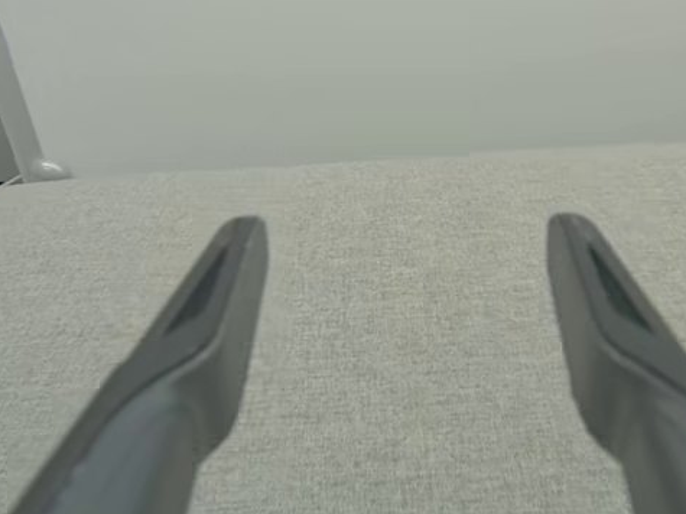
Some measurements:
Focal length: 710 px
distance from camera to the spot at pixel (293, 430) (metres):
0.252
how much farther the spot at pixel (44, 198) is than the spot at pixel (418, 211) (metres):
0.063
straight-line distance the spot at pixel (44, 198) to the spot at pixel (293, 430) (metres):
0.255
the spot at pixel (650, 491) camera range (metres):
0.074
